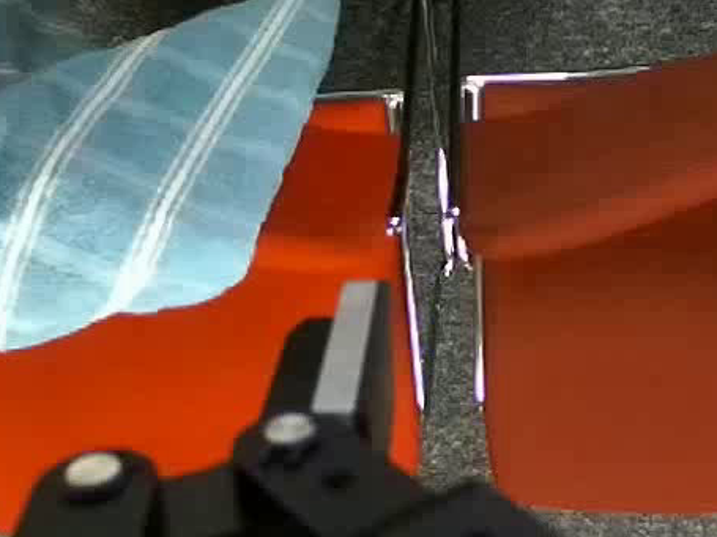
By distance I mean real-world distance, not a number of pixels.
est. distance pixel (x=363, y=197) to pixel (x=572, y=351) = 0.336 m
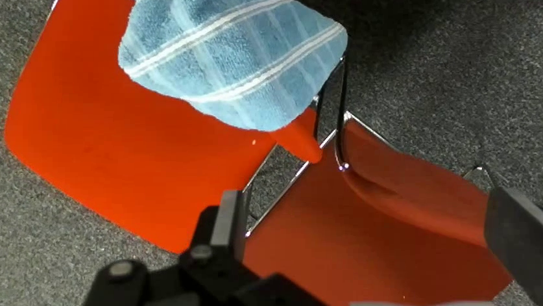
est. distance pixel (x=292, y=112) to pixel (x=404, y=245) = 0.507 m
